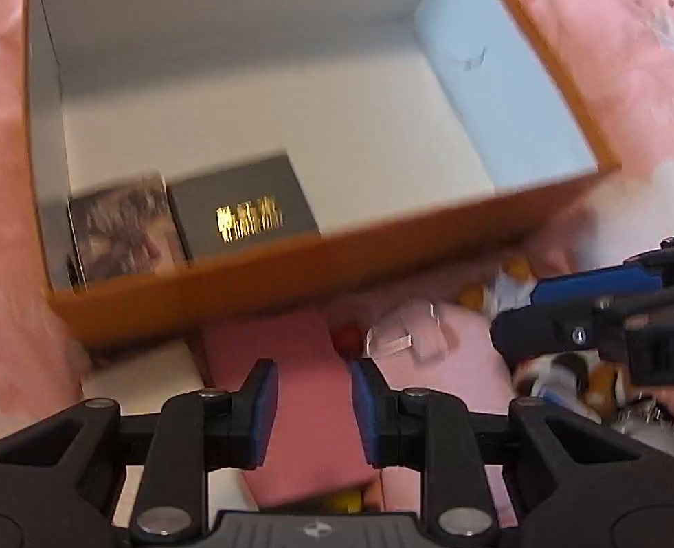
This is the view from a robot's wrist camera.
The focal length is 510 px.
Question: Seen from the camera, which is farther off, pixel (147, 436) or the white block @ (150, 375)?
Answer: white block @ (150, 375)

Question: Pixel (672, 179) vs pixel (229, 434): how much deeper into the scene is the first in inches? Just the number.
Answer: 8.3

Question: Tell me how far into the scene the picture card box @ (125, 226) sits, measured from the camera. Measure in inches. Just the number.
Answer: 10.5

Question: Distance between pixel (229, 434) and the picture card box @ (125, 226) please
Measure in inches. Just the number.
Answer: 8.1

